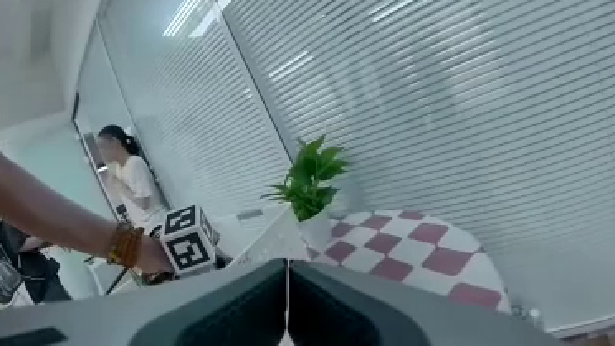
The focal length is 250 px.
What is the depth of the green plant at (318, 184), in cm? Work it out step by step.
True size ≈ 14.7 cm
Edge pixels: (292, 165), (334, 195)
Apparent size = √((334 - 292)² + (195 - 165)²) = 52 px
Depth = focal length × true size / apparent size = 250 × 14.7 / 52 = 70.7 cm
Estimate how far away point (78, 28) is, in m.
1.638
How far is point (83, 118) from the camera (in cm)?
239.1
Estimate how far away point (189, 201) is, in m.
1.393
